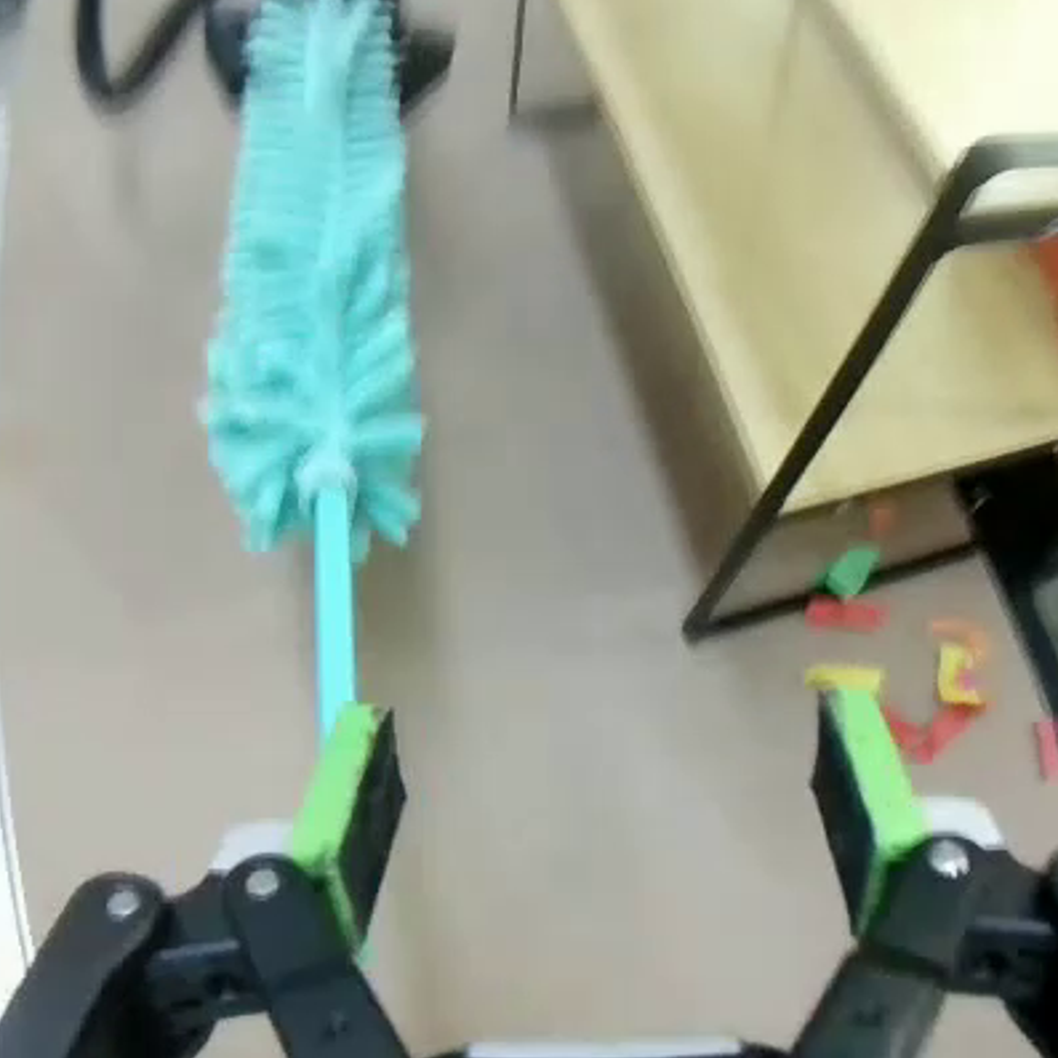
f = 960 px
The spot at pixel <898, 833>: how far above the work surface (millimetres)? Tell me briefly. It's 402 mm up.
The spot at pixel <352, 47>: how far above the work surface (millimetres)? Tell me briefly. It's 221 mm up.
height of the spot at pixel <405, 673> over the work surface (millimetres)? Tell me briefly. It's 0 mm up.
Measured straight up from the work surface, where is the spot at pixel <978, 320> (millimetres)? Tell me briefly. Its height is 160 mm.
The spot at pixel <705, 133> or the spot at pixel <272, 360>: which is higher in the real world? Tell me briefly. The spot at pixel <272, 360> is higher.
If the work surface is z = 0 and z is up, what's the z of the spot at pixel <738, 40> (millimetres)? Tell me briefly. Its height is 161 mm.
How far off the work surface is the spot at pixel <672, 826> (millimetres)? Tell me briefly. Its height is 0 mm.
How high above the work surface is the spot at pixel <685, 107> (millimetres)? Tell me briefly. Its height is 161 mm.
